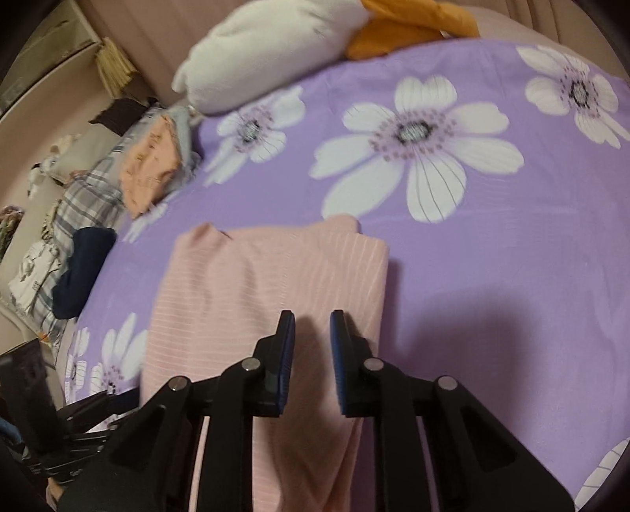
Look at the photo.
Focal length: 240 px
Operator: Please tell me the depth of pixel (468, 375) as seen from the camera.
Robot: 10 centimetres
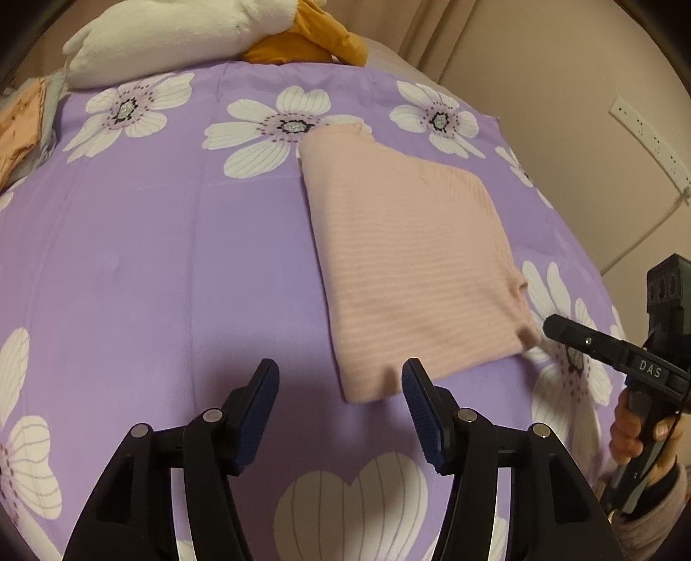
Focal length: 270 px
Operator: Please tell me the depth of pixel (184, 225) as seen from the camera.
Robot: 18 centimetres
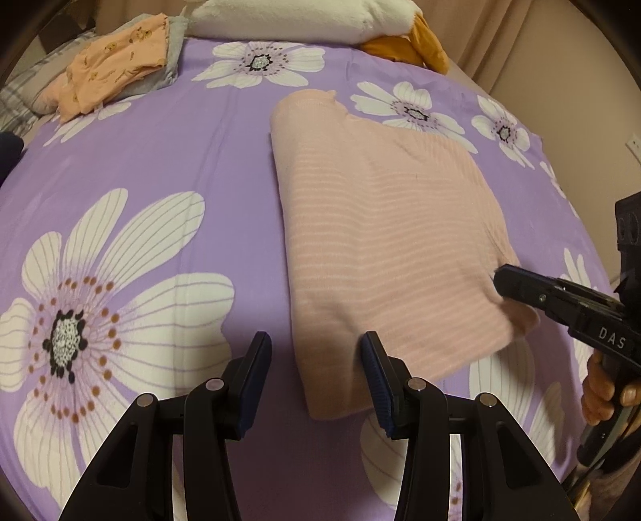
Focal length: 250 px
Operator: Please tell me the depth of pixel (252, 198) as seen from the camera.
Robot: 17 centimetres
